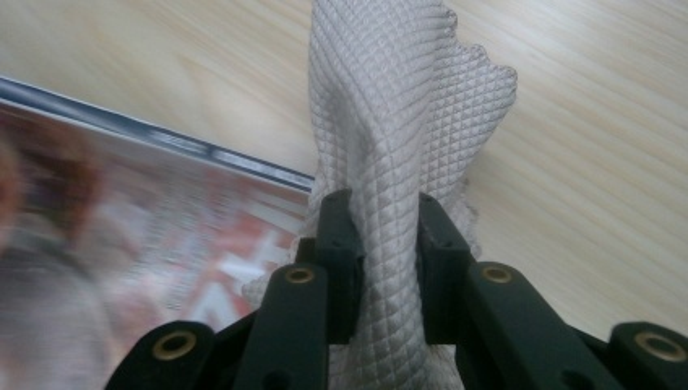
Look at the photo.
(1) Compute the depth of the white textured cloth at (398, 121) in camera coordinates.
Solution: 3.4 in
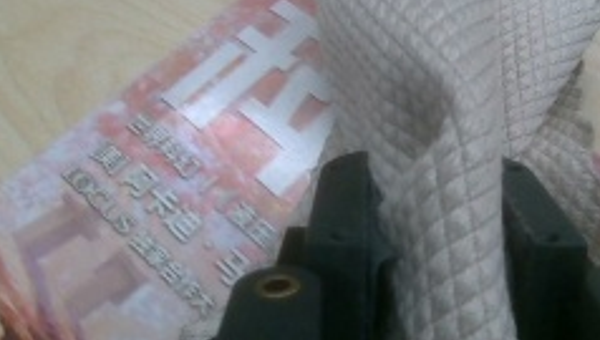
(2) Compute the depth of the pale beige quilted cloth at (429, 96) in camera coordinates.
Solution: 3.2 in
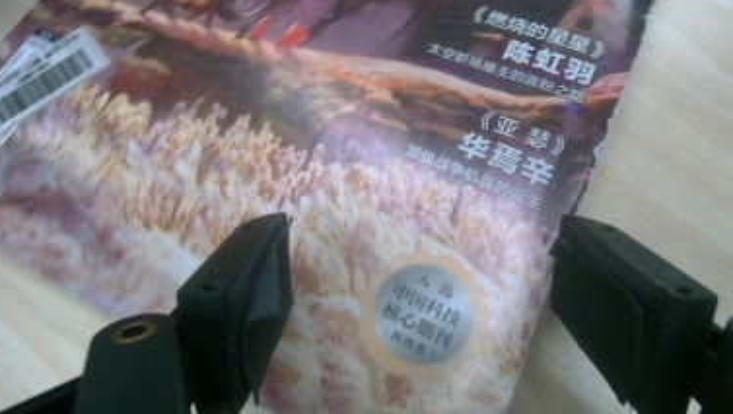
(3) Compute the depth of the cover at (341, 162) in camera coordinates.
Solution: 4.0 in
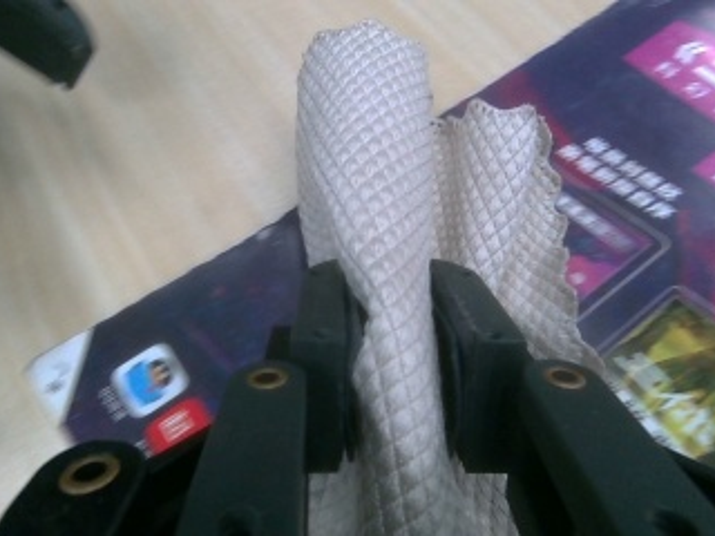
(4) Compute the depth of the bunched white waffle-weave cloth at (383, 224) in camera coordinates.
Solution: 3.3 in
